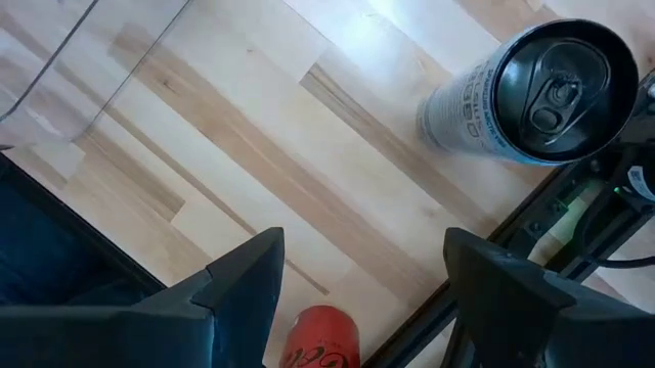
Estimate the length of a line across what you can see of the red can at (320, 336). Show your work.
Actual size ≈ 6.2 cm
Endpoints: (288, 336), (358, 336)
Apparent size = 358 - 288 = 70 px
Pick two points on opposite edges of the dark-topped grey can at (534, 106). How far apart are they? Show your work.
Actual size ≈ 5.3 cm
Endpoints: (496, 49), (571, 161)
Apparent size = √((571 - 496)² + (161 - 49)²) = 135 px
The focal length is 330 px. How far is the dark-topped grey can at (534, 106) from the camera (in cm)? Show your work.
Distance from the camera = focal length · actual size / apparent size = 330 · 5.3 / 135 = 13.0 cm
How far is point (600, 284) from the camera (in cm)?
28.8
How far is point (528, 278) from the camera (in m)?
0.070
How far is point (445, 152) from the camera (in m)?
0.284
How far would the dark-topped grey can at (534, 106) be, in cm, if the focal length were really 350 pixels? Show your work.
Distance from the camera = focal length · actual size / apparent size = 350 · 5.3 / 135 = 13.7 cm
